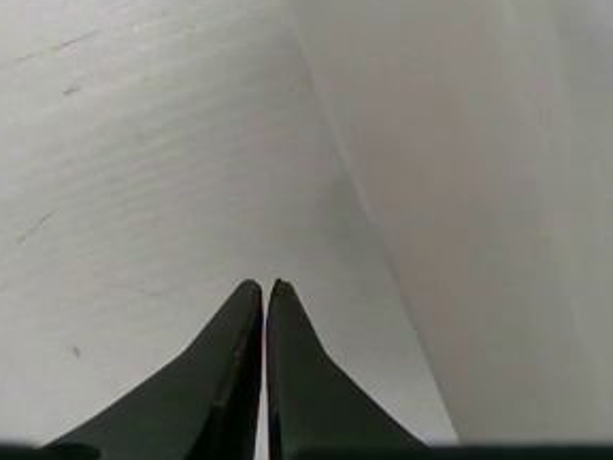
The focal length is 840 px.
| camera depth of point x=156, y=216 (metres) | 0.18 |
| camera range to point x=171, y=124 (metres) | 0.17 |
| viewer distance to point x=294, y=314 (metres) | 0.13 |
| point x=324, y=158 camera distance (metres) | 0.18 |
